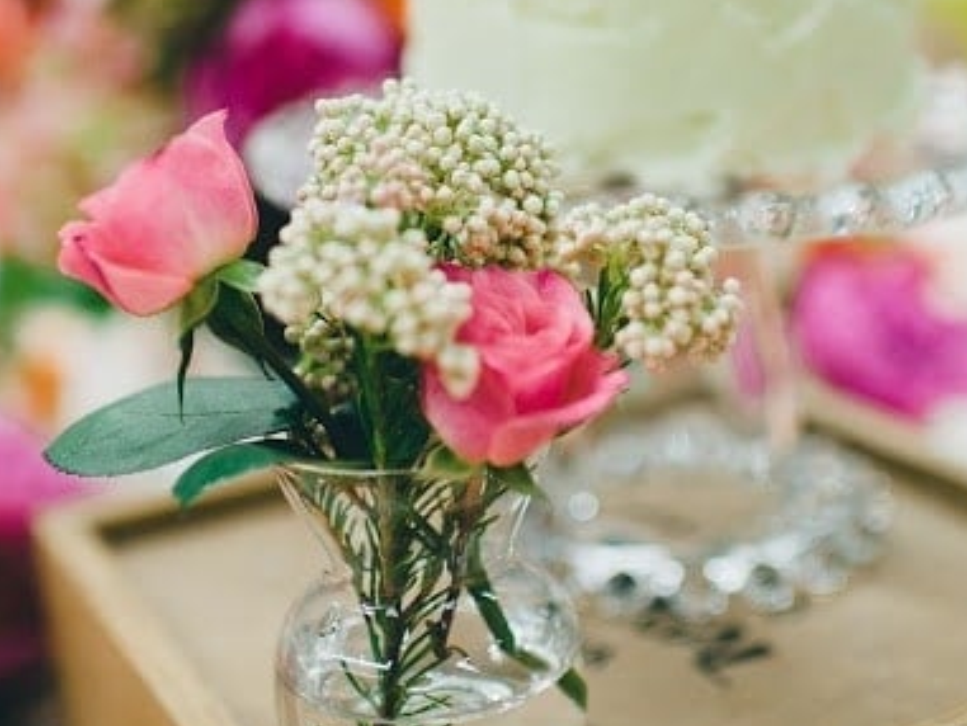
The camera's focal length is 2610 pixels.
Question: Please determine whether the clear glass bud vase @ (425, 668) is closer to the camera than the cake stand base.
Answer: yes

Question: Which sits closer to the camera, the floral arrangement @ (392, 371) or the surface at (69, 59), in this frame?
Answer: the floral arrangement @ (392, 371)

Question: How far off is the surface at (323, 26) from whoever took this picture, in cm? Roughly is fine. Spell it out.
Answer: ninety-seven centimetres

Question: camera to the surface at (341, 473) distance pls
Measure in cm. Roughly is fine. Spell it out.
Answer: fifty-eight centimetres

